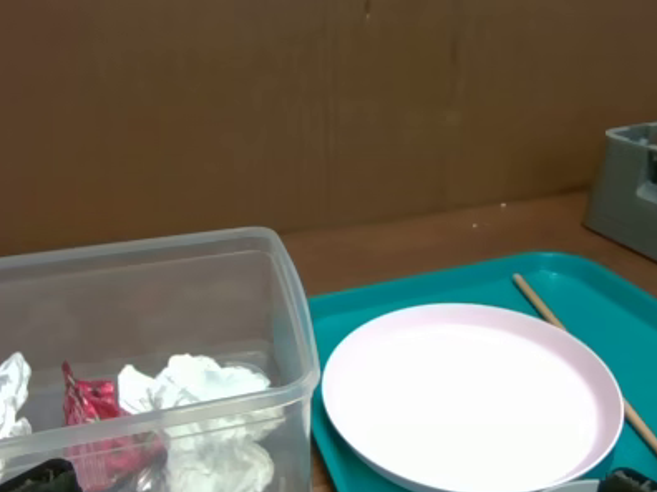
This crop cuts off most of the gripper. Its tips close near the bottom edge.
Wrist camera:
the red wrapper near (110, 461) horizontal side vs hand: left
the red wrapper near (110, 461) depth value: 0.223 metres
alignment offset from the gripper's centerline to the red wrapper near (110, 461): left 0.095 metres, down 0.086 metres
